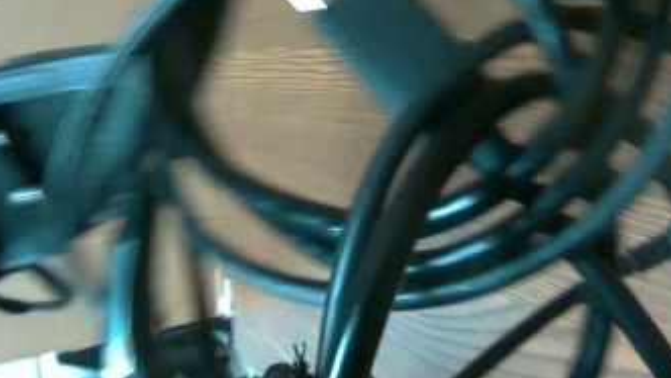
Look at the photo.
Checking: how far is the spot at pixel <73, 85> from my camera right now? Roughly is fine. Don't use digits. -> Two hundred five millimetres
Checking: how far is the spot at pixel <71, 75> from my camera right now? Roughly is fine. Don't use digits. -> Two hundred four millimetres
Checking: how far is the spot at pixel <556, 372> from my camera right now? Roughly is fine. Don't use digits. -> Three hundred eighty-seven millimetres
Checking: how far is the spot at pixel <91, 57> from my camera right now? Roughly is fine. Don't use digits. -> Two hundred three millimetres
